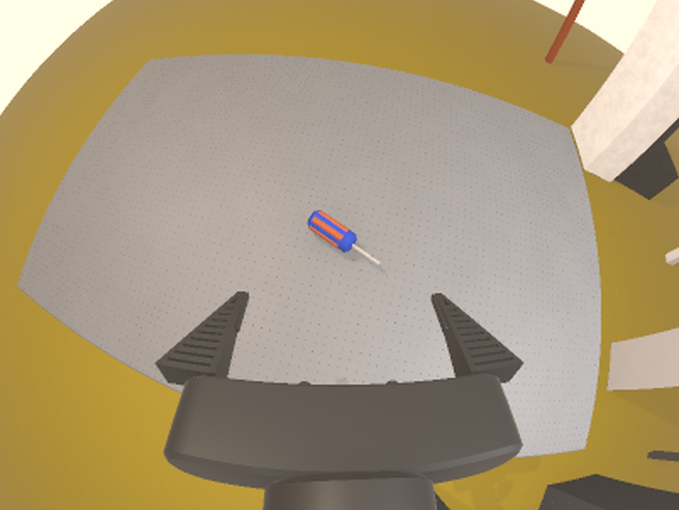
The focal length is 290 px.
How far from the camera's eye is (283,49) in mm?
1480

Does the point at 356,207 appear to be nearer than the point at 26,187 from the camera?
Yes

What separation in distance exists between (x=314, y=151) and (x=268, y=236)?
0.118m

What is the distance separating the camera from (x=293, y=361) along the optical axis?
0.838 ft

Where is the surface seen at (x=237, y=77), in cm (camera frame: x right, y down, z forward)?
(-15.8, -27.9, 38.3)

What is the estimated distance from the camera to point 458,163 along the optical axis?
334 mm

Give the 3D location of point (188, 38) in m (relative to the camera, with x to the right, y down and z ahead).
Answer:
(-1.134, -1.645, 1.588)

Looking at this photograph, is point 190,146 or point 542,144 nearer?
point 190,146

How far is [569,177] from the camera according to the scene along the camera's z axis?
13.39 inches

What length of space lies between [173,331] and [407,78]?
1.516ft

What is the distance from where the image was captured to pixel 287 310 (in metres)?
0.271

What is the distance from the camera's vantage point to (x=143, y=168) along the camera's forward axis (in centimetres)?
32.2

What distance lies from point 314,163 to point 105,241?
0.282 m

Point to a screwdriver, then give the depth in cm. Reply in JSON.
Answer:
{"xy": [336, 232], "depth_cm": 27.4}

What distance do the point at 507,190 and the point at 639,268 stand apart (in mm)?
1706

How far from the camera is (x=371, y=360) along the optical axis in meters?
0.258

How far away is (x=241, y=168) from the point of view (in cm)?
32.2

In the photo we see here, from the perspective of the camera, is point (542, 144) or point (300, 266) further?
point (542, 144)
